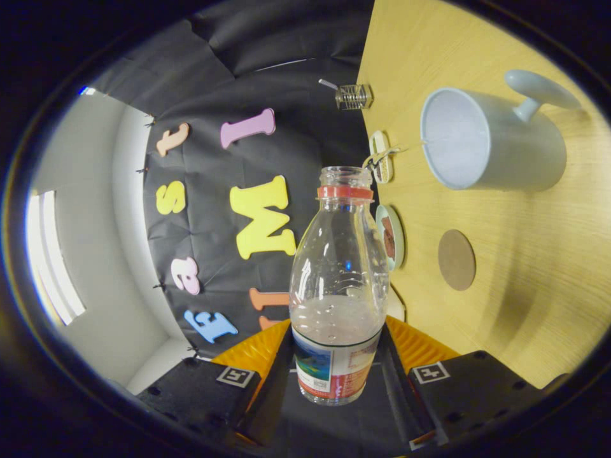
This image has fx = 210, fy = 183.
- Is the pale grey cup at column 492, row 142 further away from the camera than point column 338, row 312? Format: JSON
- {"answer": false}
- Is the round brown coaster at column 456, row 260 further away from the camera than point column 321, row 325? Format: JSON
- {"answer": true}
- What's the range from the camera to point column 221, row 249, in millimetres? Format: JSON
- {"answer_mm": 984}
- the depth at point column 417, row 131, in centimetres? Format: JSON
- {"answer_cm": 31.4}
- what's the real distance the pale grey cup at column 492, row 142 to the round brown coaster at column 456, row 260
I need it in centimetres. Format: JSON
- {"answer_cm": 29.1}
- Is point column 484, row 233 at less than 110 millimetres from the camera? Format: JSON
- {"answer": false}
